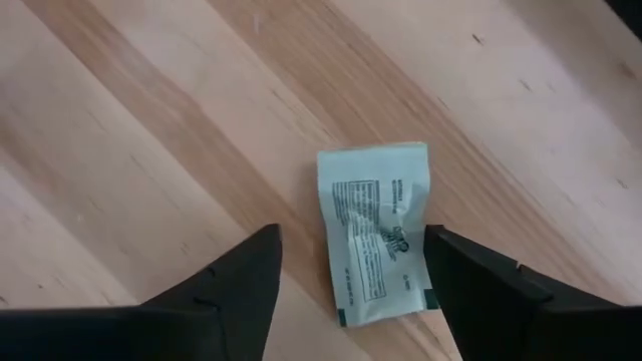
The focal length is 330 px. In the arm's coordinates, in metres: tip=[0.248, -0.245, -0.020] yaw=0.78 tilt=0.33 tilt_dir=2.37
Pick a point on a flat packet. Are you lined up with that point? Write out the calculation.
Flat packet: at (376, 233)
Where the gripper would land: (358, 236)
Error right in the image ≈ 0.005 m
Error up in the image ≈ 0.004 m
Image right, in the arm's axes = (cos(yaw), sin(yaw)) = (cos(0.78), sin(0.78)) = (0.711, 0.703)
Image up, in the arm's axes = (-sin(yaw), cos(yaw)) = (-0.703, 0.711)
Move = error right * image right + error up * image up = 0.005 * (0.711, 0.703) + 0.004 * (-0.703, 0.711) = (0.001, 0.006) m
Target = tip + move = (0.248, -0.245) + (0.001, 0.006) = (0.249, -0.239) m
Length of the move = sqrt(0.001^2 + 0.006^2) = 0.006 m
Lined up (within 0.02 m)? 0.006 < 0.02, so yes
